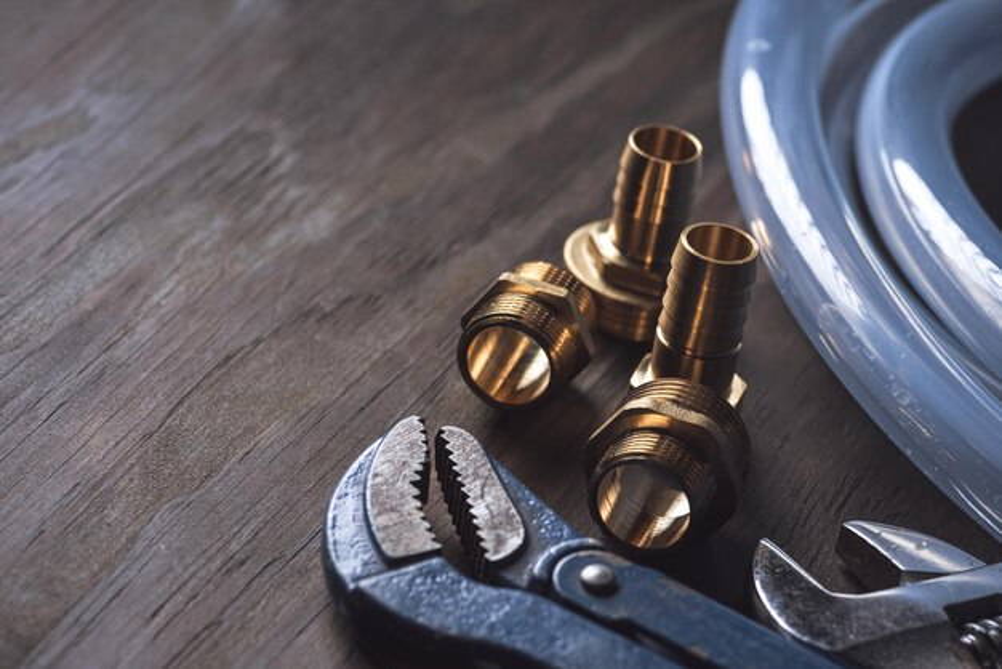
Between the brass hose barb fitting at [637, 229] and the serrated wrench jaw at [477, 501], the more distant from the lens is the brass hose barb fitting.
Between the spot at pixel [306, 60] and the hexagonal brass nut at [674, 428], the more distant from the lens is the spot at pixel [306, 60].
Between the spot at pixel [268, 220] and the ribbed barb end at [706, 306], the more distant from the lens is the spot at pixel [268, 220].
Between the spot at pixel [535, 536] and the spot at pixel [13, 242], the more distant from the lens is the spot at pixel [13, 242].
The straight-line distance between the ribbed barb end at [706, 306] and the brass hose barb fitting at [637, 229] is 45 mm.
